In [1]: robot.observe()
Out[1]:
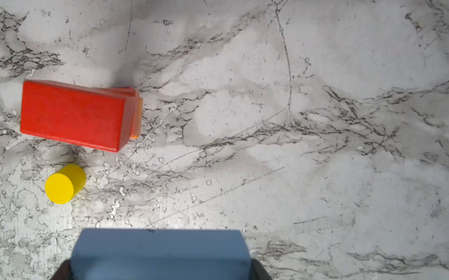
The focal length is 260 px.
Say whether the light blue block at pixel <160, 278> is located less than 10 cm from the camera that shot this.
Yep
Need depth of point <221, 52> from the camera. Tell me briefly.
Roughly 25.1 cm.
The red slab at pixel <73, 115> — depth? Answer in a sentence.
That's 12.7 cm.
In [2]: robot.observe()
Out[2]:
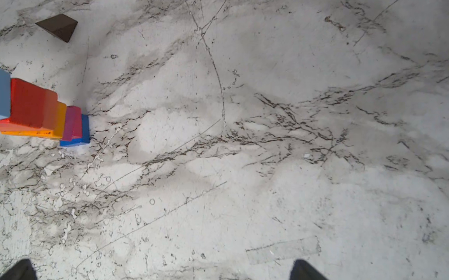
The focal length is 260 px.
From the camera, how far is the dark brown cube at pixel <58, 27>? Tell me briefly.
Estimated at 25.7 cm.
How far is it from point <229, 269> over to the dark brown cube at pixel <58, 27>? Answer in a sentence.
The distance is about 29.4 cm.
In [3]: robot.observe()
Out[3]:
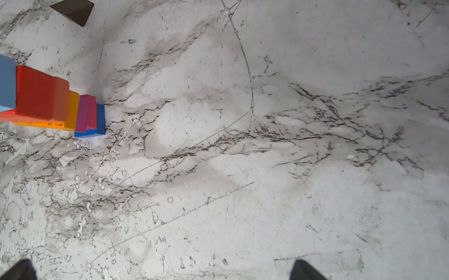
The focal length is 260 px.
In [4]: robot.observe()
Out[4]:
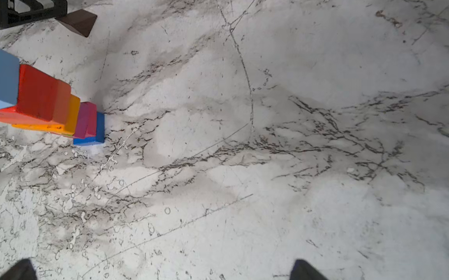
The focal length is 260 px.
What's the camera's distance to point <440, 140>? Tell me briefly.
21.1 cm.
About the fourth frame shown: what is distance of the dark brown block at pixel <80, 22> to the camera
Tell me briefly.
About 25.7 cm from the camera.
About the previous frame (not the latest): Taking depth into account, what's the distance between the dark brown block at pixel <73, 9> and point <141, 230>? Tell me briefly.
About 22.6 cm apart.
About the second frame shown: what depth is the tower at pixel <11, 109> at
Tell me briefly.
14.7 cm, roughly.
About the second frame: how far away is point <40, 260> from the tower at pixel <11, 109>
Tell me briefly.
19.2 cm or so.
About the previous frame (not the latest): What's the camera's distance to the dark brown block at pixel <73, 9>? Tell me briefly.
Looks like 24.5 cm.
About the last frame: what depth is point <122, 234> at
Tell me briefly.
About 23.6 cm from the camera.
